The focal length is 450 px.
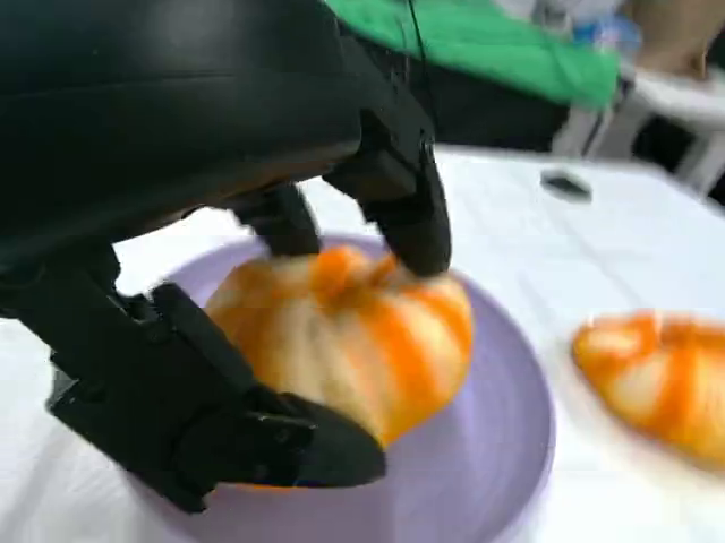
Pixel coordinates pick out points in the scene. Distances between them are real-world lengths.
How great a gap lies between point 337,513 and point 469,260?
224 mm

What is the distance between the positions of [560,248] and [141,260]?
13.08 inches

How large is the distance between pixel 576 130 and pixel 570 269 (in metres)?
0.474

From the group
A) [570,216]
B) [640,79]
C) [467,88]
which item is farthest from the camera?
[640,79]

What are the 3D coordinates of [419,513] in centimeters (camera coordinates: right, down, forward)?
(2.1, 9.8, 18.0)

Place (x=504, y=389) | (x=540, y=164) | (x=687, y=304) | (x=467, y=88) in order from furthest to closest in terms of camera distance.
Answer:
(x=467, y=88), (x=540, y=164), (x=687, y=304), (x=504, y=389)

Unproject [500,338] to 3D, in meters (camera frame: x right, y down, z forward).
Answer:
(0.073, 0.036, 0.247)

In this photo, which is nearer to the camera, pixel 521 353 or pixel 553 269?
pixel 521 353

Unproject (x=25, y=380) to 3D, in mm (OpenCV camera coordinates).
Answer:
(-155, 49, 200)

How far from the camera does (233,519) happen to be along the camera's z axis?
16.5cm

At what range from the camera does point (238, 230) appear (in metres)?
0.328

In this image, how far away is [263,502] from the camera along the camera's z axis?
0.172m

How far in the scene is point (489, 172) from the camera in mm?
510

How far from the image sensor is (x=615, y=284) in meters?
0.359

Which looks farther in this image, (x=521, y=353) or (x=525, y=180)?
(x=525, y=180)

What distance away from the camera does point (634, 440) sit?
23.3 centimetres

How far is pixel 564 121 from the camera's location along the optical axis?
28.36 inches

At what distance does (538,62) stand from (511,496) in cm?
66.4

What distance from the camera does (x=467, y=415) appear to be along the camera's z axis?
224 mm

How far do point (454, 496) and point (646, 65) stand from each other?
108.5cm

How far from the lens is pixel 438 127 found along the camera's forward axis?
70.1 cm

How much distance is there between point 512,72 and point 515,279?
17.92 inches

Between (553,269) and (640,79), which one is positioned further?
(640,79)
